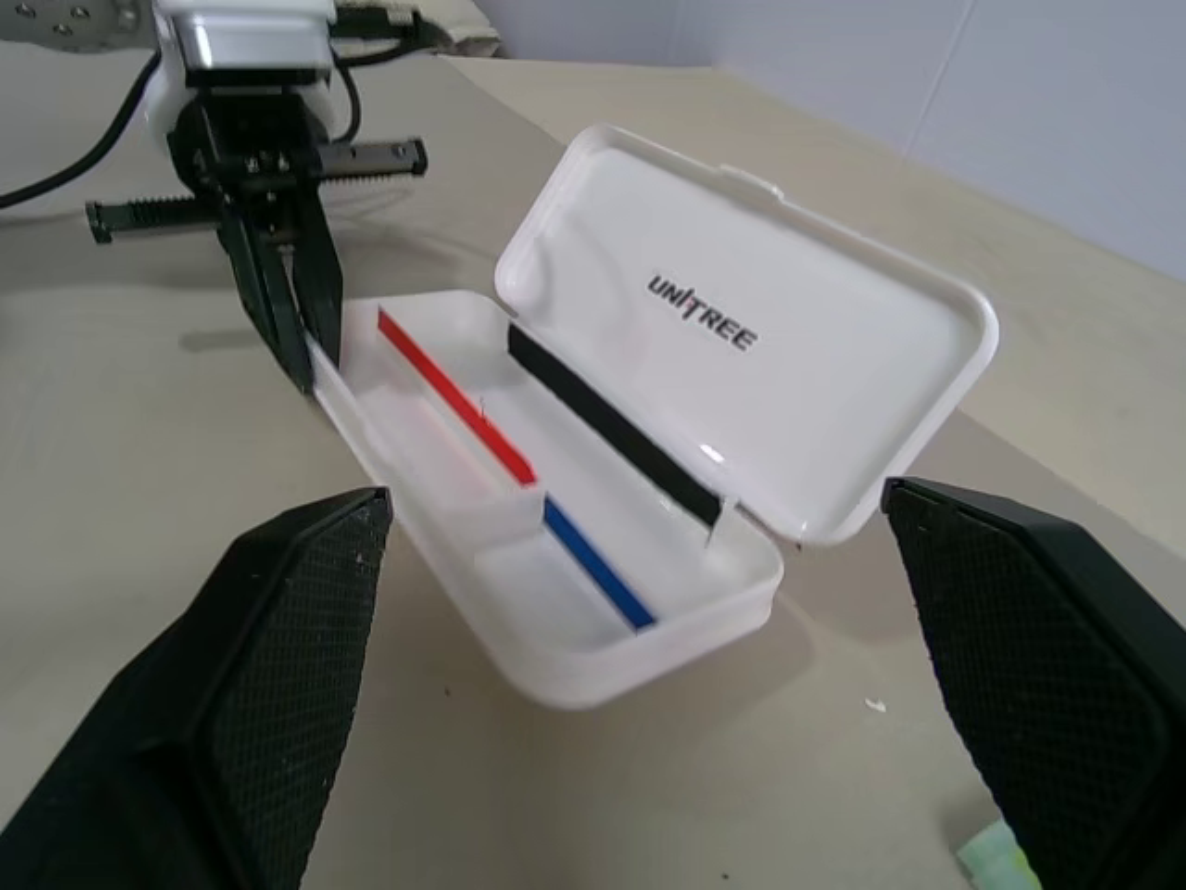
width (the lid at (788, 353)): 9.1 centimetres
